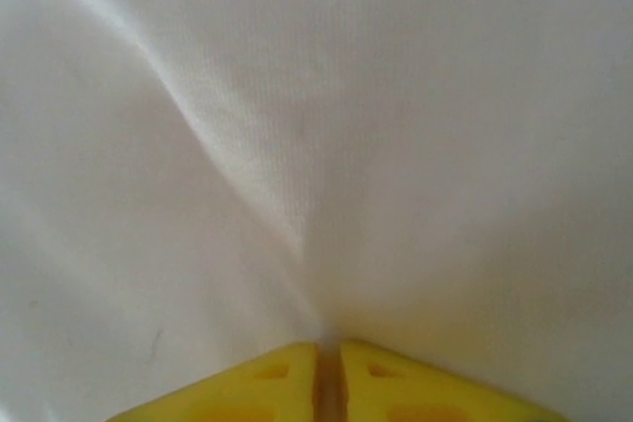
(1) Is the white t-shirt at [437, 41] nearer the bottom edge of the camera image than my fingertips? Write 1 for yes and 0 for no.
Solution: 0
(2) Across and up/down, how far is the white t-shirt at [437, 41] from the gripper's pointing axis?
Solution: right 1.7 cm / up 5.3 cm
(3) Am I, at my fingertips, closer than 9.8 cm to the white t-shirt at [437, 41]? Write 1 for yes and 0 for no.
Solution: 1
